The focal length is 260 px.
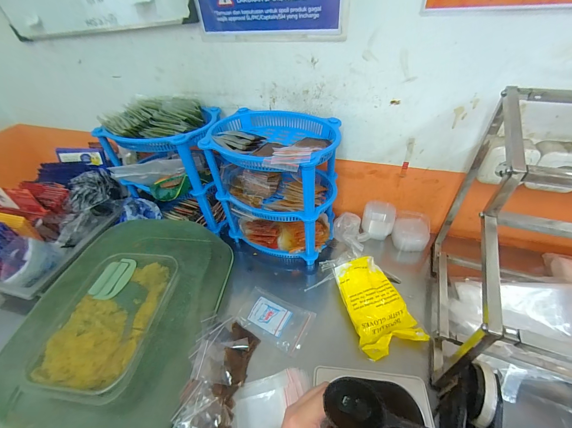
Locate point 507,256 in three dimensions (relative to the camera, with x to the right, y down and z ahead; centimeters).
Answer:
(58.9, 11.4, 68.8)

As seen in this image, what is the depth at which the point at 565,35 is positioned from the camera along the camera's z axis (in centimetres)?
39.6

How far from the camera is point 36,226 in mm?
597

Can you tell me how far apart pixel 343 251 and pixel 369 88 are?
1.247 ft

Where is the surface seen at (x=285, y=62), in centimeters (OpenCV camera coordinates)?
(-0.1, -32.2, 54.8)

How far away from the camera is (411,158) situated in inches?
23.70

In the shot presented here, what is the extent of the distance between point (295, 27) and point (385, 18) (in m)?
0.164

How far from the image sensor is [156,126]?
604 millimetres

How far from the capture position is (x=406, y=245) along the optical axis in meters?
0.679

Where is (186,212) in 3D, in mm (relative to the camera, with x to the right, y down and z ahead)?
(-309, -4, 801)

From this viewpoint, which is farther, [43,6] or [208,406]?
[43,6]

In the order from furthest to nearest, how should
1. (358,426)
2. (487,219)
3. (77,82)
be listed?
(77,82) → (487,219) → (358,426)

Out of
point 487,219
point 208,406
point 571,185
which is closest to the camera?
point 571,185

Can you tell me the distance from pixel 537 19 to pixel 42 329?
1.009m

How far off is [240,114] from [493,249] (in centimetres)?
55.8

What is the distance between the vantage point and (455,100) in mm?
494

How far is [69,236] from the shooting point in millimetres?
647

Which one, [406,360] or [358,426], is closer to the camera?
[358,426]

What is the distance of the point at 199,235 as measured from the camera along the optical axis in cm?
58.7

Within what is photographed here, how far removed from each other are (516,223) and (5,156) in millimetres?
1682

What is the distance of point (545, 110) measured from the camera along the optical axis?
46.4cm

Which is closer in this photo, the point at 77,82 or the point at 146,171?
the point at 146,171

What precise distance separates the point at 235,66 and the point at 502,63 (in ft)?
1.678
